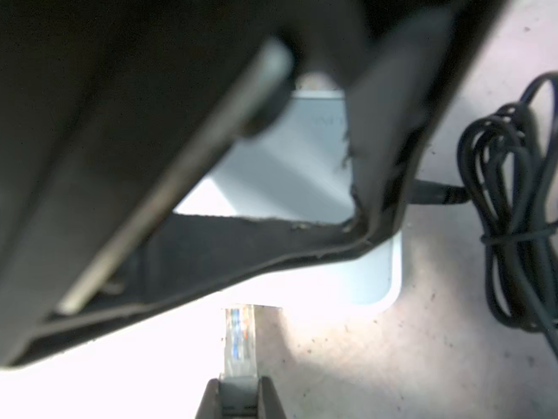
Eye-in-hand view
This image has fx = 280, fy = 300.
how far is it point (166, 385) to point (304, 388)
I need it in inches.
Measured point to point, point (166, 385) and point (304, 388) are 2.1 inches apart.
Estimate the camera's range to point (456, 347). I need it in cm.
The camera sees point (456, 347) at a depth of 11.1 centimeters.
